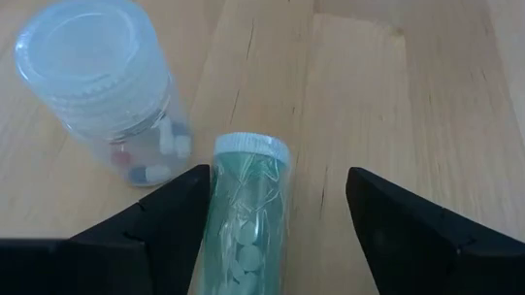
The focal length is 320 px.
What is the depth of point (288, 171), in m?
0.113
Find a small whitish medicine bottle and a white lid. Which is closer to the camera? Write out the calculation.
Small whitish medicine bottle: pixel (89, 55), depth ≈ 6.7 cm
White lid: pixel (251, 143), depth ≈ 10.1 cm
Depths: 6.7 < 10.1
Answer: small whitish medicine bottle
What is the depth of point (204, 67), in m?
0.134
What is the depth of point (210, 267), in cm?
9.3
